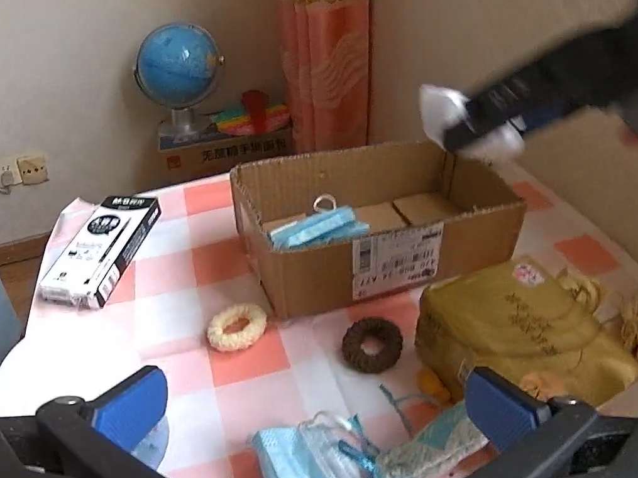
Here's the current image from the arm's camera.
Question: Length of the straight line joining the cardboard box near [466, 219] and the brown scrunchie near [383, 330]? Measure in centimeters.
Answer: 10.7 centimeters or so.

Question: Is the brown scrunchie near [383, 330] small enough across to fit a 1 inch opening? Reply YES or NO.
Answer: NO

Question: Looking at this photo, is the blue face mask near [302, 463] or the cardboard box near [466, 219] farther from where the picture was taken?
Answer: The cardboard box is the more distant one.

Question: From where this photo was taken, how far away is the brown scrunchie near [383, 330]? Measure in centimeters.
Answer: Maybe 33.1 centimeters.

